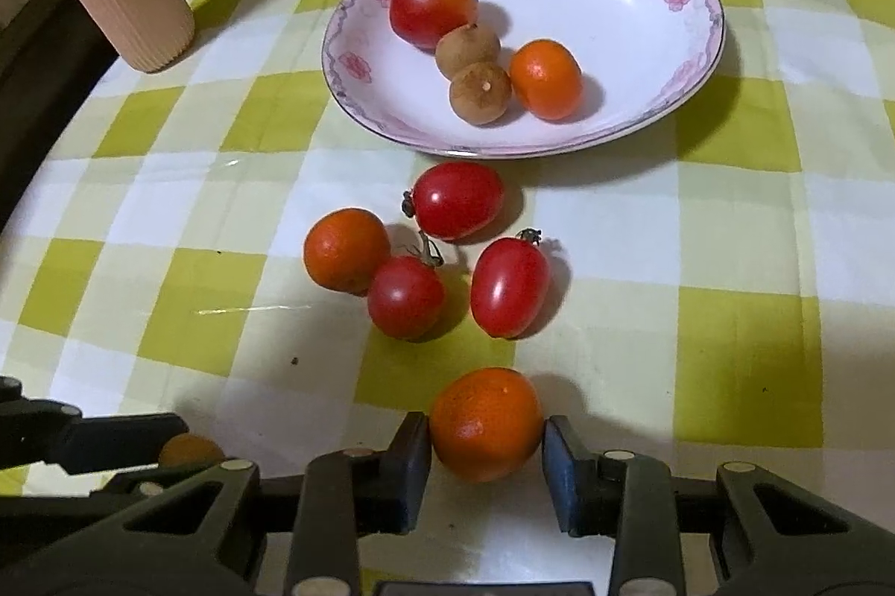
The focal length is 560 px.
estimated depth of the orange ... 194 mm
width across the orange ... 30 mm
